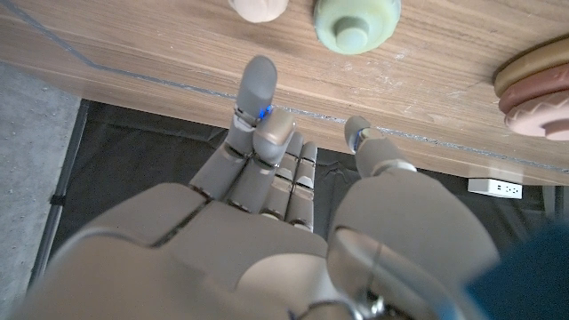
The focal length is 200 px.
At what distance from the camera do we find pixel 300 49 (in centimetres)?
21.5

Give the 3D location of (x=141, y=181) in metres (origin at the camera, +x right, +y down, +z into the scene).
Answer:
(-0.418, 0.039, 0.568)

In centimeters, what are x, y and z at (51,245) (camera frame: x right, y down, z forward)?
(-63.8, 19.6, 53.6)

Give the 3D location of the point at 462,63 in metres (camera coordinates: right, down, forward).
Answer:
(0.172, -0.094, 0.196)

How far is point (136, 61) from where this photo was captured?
30.0 cm

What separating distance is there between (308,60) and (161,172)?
1.764ft

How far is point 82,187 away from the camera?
21.82 inches

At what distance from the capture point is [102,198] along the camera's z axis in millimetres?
556

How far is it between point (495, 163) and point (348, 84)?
505 mm

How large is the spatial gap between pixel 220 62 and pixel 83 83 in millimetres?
392

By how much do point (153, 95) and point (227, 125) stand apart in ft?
0.600

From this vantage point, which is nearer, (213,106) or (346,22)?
(346,22)

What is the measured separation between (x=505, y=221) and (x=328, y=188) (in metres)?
0.685

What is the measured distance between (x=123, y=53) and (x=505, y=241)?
1.189m

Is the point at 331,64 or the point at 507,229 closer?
the point at 331,64

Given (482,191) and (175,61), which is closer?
(175,61)

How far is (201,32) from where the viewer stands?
215 millimetres

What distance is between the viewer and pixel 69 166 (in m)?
0.554

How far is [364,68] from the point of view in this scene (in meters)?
0.227

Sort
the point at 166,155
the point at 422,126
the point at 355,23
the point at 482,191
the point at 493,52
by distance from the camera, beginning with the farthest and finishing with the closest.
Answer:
the point at 482,191, the point at 166,155, the point at 422,126, the point at 493,52, the point at 355,23

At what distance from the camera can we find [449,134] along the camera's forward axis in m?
0.372

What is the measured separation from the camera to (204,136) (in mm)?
593

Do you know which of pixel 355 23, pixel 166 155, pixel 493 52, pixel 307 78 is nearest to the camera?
pixel 355 23
